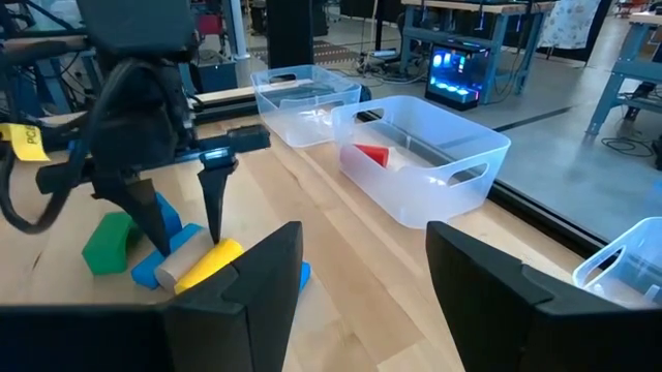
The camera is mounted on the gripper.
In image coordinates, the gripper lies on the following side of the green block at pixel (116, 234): right.
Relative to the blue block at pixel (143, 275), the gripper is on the right.
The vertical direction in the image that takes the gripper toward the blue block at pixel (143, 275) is down.
